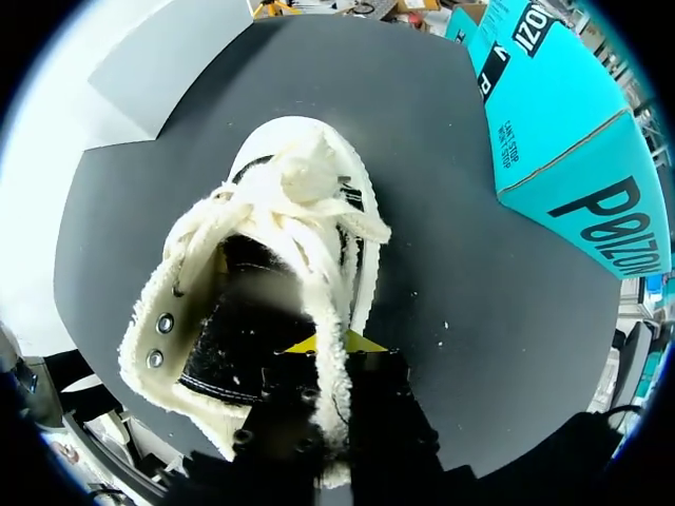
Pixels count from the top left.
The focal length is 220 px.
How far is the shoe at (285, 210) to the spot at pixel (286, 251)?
16 millimeters.
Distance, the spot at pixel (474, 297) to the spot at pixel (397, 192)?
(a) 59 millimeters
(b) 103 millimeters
b
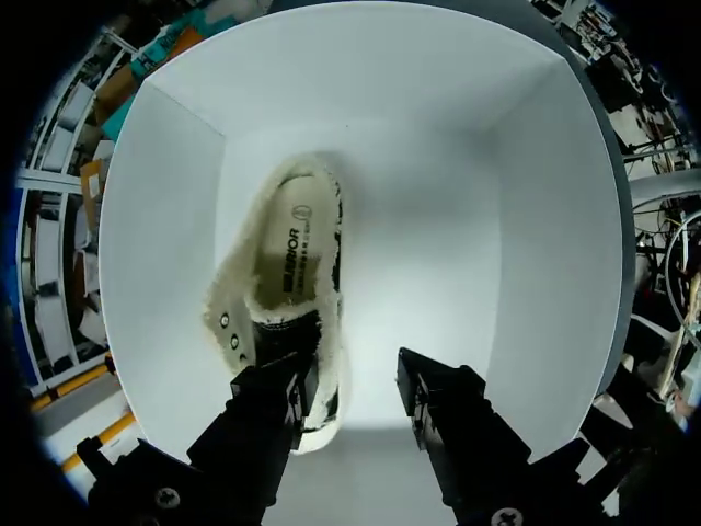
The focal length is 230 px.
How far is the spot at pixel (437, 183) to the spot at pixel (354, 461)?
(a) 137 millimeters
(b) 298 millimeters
b
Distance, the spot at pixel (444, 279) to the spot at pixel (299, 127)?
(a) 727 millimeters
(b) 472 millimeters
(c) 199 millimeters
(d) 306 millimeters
c
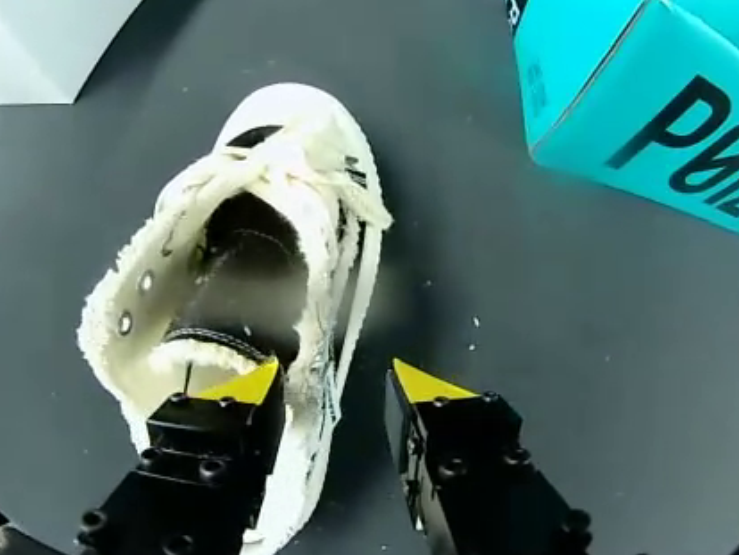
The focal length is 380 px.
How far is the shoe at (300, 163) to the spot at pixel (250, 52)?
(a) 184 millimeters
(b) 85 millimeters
a
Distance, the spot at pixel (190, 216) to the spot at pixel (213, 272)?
23 millimeters.
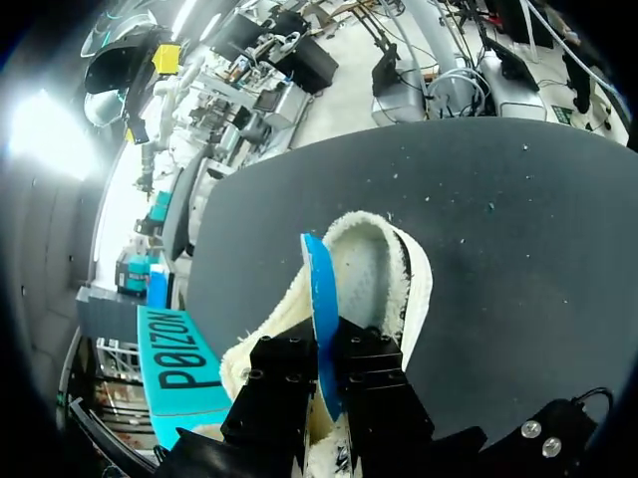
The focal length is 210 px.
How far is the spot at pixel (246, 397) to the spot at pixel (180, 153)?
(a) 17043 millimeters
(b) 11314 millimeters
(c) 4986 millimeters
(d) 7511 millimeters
c
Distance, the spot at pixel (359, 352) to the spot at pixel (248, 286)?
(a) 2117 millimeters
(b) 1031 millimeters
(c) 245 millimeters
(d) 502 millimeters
c
